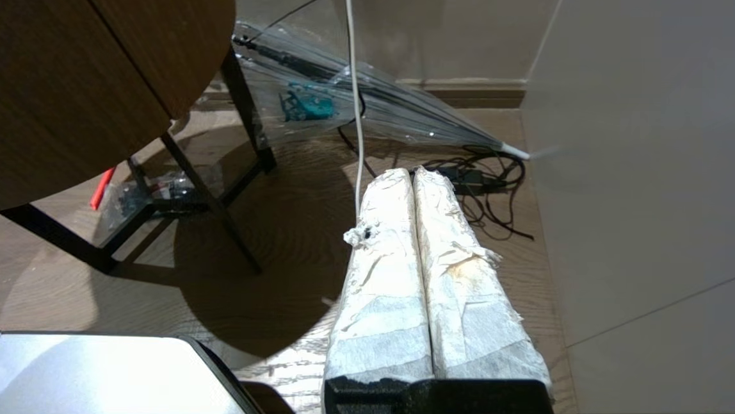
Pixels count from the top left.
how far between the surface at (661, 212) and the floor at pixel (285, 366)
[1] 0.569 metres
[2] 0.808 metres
1
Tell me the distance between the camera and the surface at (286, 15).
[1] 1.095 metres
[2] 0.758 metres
2
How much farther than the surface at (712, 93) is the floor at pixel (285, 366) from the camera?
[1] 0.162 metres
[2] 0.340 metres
2
